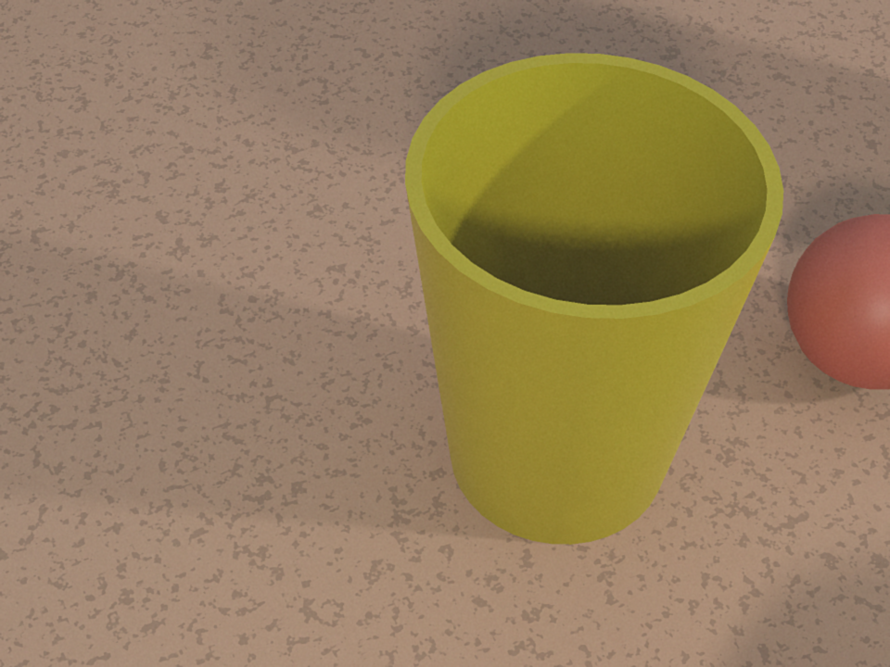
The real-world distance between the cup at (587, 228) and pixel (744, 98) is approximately 12.0 cm.
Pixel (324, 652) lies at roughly 31.6 cm from the camera.
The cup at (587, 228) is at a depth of 33.1 cm.
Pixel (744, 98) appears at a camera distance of 43.0 cm.
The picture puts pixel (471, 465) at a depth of 32.4 cm.
